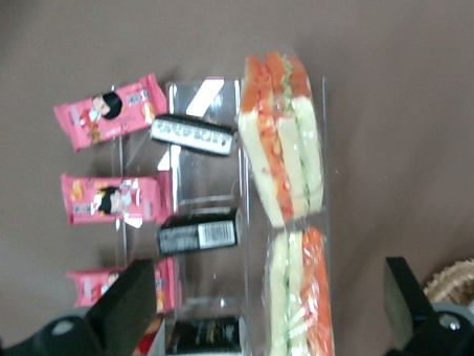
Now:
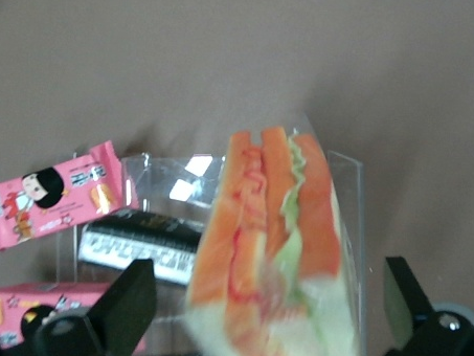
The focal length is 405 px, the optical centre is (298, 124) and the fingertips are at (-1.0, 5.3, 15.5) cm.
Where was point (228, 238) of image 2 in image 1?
[256, 92]
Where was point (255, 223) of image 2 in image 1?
[268, 87]
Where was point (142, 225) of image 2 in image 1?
[188, 118]
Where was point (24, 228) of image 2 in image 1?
[95, 134]
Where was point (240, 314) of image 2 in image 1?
[264, 119]
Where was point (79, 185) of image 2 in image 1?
[132, 104]
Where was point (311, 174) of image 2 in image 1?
[295, 70]
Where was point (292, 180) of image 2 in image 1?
[285, 73]
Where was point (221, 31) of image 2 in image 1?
out of view
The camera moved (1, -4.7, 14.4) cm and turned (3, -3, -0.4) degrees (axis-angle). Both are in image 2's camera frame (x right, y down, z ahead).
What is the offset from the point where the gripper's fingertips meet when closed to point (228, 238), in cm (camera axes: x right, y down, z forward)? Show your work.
Match in image 1: (256, 92)
Lens distortion: small
Without the rotation = (256, 92) rotated by (-3, 3, 0.4) degrees = (278, 113)
Parallax in y = 113 - 238 = -125 px
Pixels from centre = 113 - 124 = -11 px
Depth = (focal length * move down - pixels from centre * move ahead) / parallax = (405 * (-4.7) - (-11) * 14.4) / (-125) = (-1903.5 - (-158.4)) / (-125) = -1745.1 / (-125) = 14.0 cm
Right of the camera = (x - centre x) * depth / focal length = (228 - 298) * 14.0 / 405 = -2.4 cm
Down from the camera = (y - centre y) * depth / focal length = (238 - 124) * 14.0 / 405 = 3.9 cm
From the fingertips = (right, down, depth) - fingertips = (-2.4, 3.9, 14.0) - (-1.0, 5.3, 15.5) = (-1.4, -1.4, -1.5) cm
Would the fingertips close on that exact spot? maybe
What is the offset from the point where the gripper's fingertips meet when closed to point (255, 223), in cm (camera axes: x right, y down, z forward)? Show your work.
Match in image 1: (268, 87)
Lens distortion: small
Without the rotation = (268, 87) rotated by (-3, 3, 0.4) degrees = (290, 108)
Parallax in y = 108 - 223 = -115 px
Pixels from centre = 108 - 124 = -16 px
Depth = (focal length * move down - pixels from centre * move ahead) / parallax = (405 * (-4.7) - (-16) * 14.4) / (-115) = (-1903.5 - (-230.4)) / (-115) = -1673.1 / (-115) = 14.5 cm
Right of the camera = (x - centre x) * depth / focal length = (255 - 298) * 14.5 / 405 = -1.5 cm
Down from the camera = (y - centre y) * depth / focal length = (223 - 124) * 14.5 / 405 = 3.5 cm
From the fingertips = (right, down, depth) - fingertips = (-1.5, 3.5, 14.5) - (-1.0, 5.3, 15.5) = (-0.5, -1.8, -1.0) cm
Would the fingertips close on that exact spot? no
